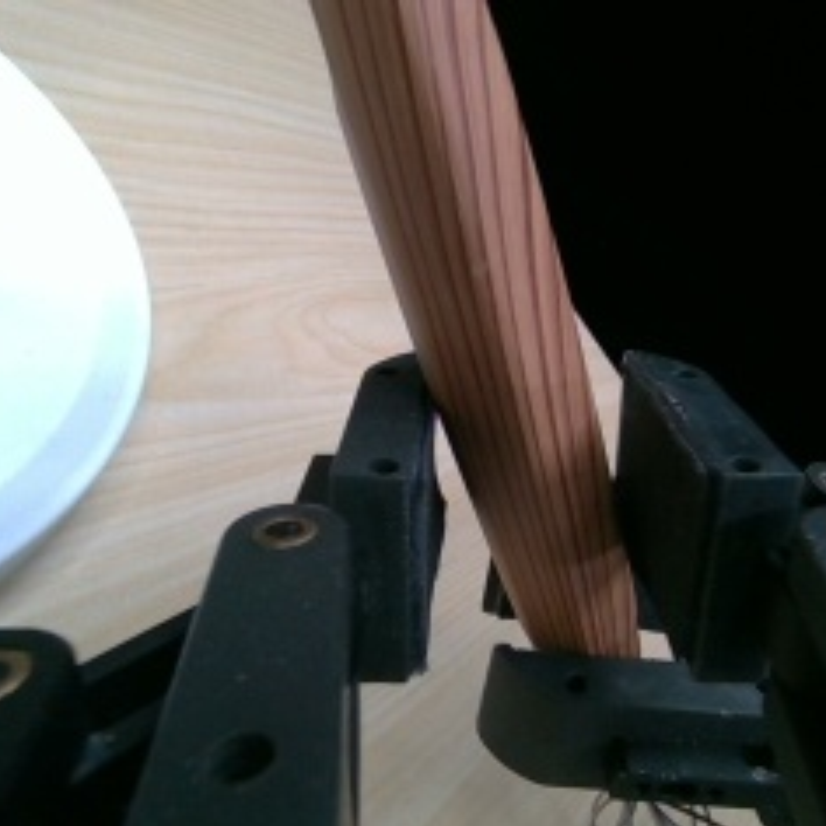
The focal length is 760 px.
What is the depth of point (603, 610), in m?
0.114
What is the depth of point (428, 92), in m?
0.077
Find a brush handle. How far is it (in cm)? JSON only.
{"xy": [421, 75], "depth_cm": 7.7}
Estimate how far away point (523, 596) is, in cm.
11.4
